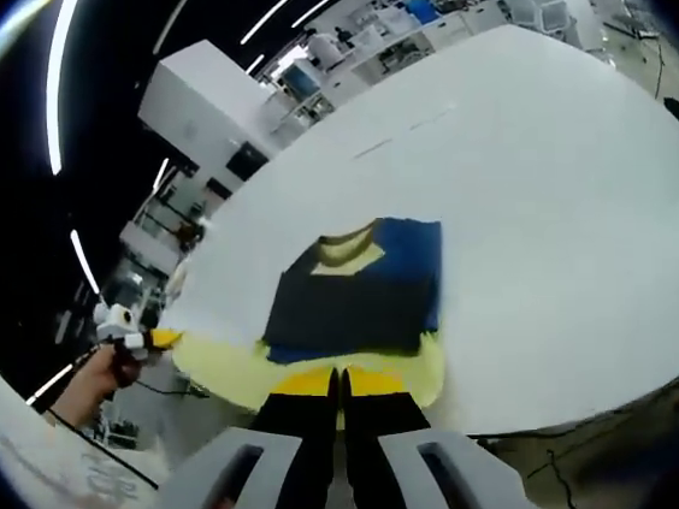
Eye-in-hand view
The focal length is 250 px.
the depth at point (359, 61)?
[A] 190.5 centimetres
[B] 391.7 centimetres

[A] 190.5 centimetres

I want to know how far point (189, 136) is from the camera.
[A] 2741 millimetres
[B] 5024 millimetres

[A] 2741 millimetres

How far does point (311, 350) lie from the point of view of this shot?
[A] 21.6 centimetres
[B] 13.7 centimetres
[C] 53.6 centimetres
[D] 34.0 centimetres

[D] 34.0 centimetres

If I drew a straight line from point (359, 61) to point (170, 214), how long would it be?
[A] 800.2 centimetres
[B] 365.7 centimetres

[A] 800.2 centimetres

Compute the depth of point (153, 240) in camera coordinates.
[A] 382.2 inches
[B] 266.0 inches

[B] 266.0 inches

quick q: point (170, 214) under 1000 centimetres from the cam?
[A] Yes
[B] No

[A] Yes

